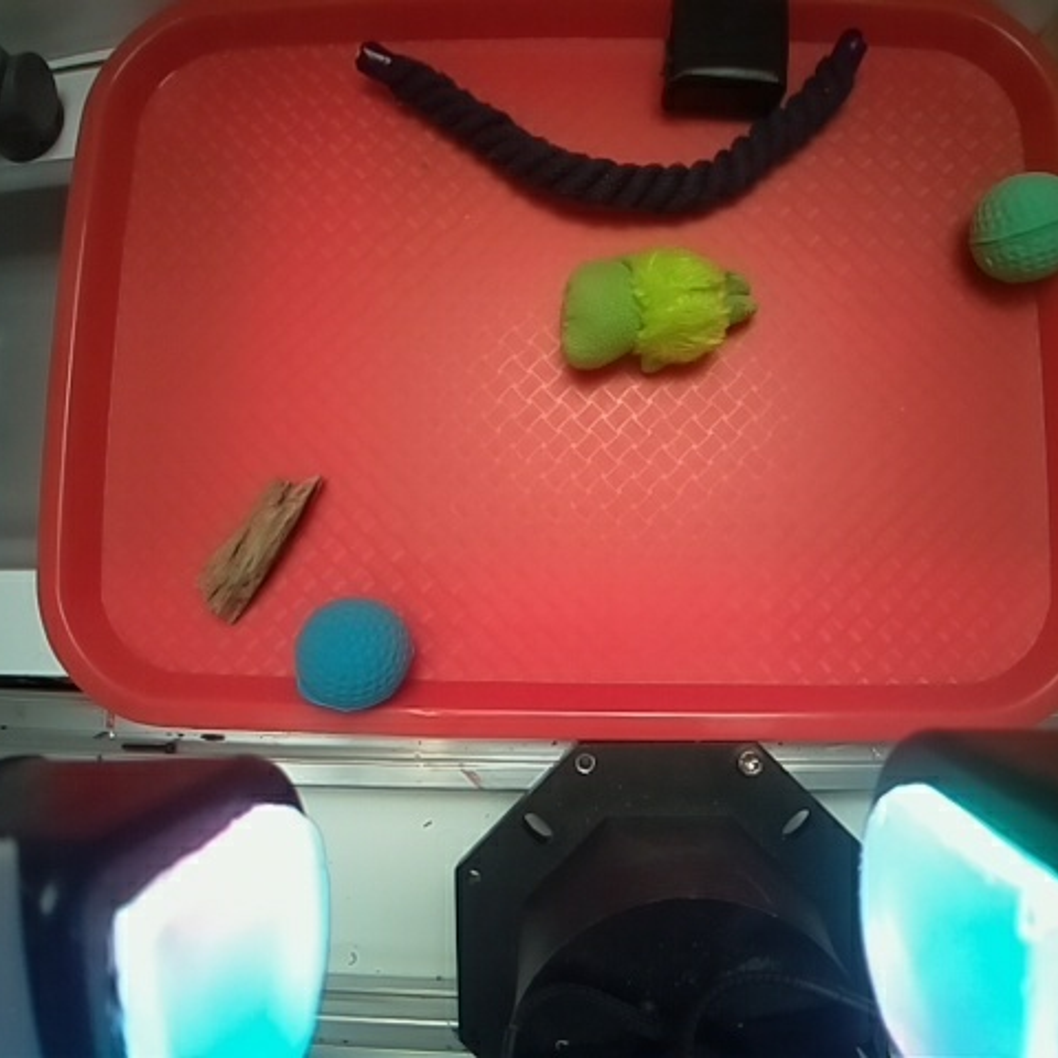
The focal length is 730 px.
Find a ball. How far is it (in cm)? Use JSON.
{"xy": [351, 655], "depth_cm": 25.4}
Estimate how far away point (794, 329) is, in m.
0.287
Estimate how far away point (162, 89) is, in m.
0.304
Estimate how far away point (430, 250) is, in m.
0.295
